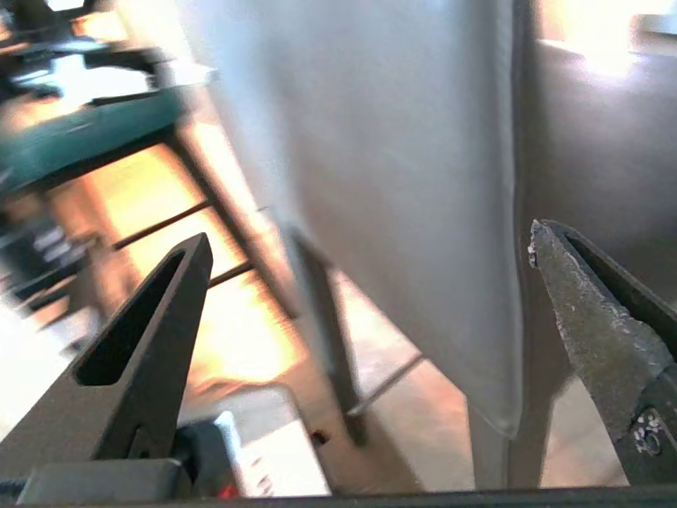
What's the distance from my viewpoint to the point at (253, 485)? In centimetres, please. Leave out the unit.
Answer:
53.9
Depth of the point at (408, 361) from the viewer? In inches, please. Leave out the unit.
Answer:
35.9
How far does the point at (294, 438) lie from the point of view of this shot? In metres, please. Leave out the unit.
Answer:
0.577
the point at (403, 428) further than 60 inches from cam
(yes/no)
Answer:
No.
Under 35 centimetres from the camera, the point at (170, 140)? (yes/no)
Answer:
No.
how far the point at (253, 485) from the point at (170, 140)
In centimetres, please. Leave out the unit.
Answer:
59.8
